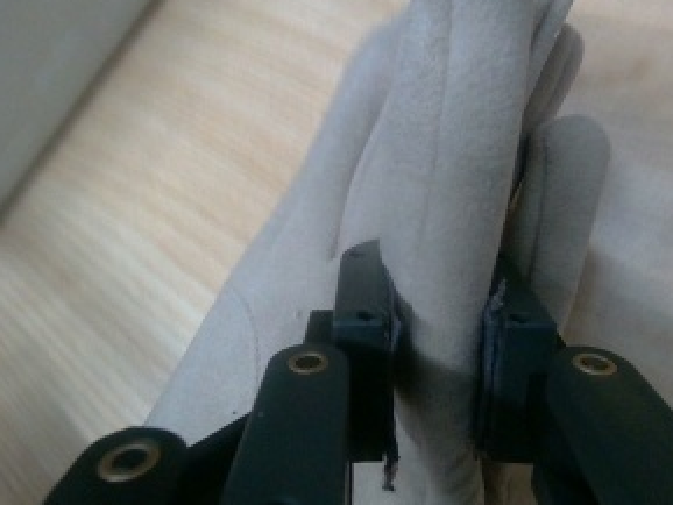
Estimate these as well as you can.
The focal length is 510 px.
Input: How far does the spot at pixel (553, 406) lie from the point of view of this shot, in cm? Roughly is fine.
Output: 6cm
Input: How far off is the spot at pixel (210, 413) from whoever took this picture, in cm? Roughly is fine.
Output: 14cm
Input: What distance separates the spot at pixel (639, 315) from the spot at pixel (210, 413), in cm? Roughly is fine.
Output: 11cm
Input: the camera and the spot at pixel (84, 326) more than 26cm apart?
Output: no
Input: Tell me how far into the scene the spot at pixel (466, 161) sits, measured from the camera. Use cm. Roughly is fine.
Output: 8cm
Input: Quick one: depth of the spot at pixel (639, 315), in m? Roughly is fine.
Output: 0.11m
